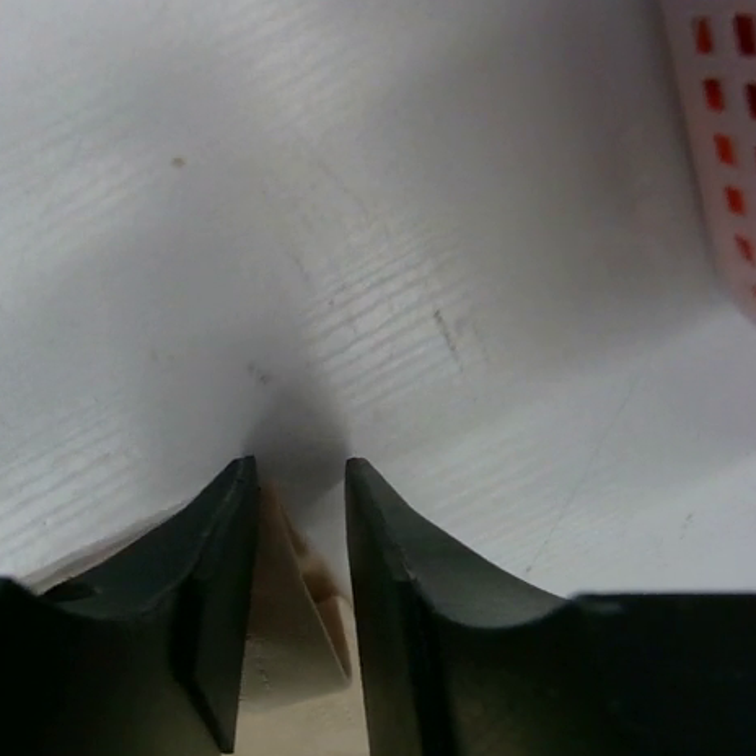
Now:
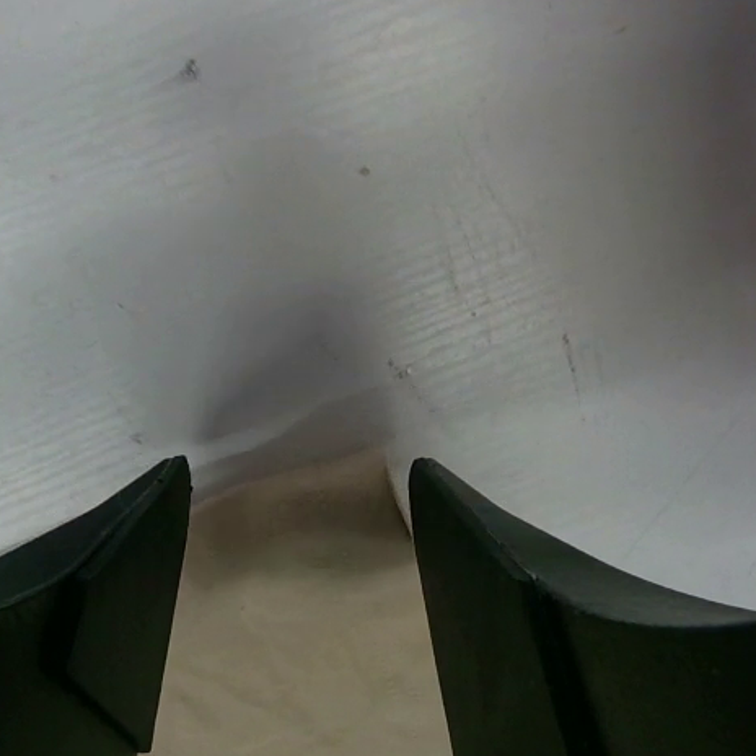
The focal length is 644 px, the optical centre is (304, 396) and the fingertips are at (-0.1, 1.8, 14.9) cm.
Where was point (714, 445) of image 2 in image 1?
[616, 413]
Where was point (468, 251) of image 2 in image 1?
[312, 236]
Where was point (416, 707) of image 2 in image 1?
[352, 733]
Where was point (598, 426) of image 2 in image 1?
[492, 406]
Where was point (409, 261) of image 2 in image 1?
[252, 255]
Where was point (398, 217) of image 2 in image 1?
[227, 209]
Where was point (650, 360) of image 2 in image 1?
[534, 328]
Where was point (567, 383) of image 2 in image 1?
[450, 365]
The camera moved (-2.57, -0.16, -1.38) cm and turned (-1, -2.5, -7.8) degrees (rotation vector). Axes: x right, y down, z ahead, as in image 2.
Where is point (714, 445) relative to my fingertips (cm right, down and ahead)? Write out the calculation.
Match in image 1: (616, 413)
Lens distortion: small
Corrected for the turn = (616, 413) rotated by (1, 2.5, 7.8) degrees = (646, 447)
Shift in x = 646 − 714 = -68 px
Pixels from centre = 646 − 304 = 342 px
Depth = (focal length × move right − pixels from centre × move ahead) ÷ shift = (644 × (-2.57) − 342 × (-1.38)) ÷ (-68) = (-1655.08 − (-471.96)) ÷ (-68) = -1183.12 ÷ (-68) = 17.4 cm
Right of the camera ≈ 11.2 cm
Down from the camera ≈ 1.4 cm
Offset = (right, down, depth) − fingertips = (11.2, 1.4, 17.4) − (-0.1, 1.8, 14.9) = (11.3, -0.4, 2.5) cm
Between the fingers? no
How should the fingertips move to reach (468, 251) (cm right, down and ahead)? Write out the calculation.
Match in image 1: (312, 236)
Lens distortion: small
Corrected for the turn = (312, 236) rotated by (1, 2.5, 7.8) degrees = (363, 228)
Shift in x = 363 − 468 = -105 px
Pixels from centre = 363 − 304 = 59 px
Depth = (focal length × move right − pixels from centre × move ahead) ÷ shift = (644 × (-2.57) − 59 × (-1.38)) ÷ (-105) = (-1655.08 − (-81.42)) ÷ (-105) = -1573.66 ÷ (-105) = 15.0 cm
Right of the camera = (x − centre x) × depth ÷ focal length = (468 − 304) × 15.0 ÷ 644 = 3.8 cm
Down from the camera = (y − centre y) × depth ÷ focal length = (251 − 396) × 15.0 ÷ 644 = -3.4 cm
Offset = (right, down, depth) − fingertips = (3.8, -3.4, 15.0) − (-0.1, 1.8, 14.9) = (3.9, -5.2, 0.1) cm
Between the fingers? no
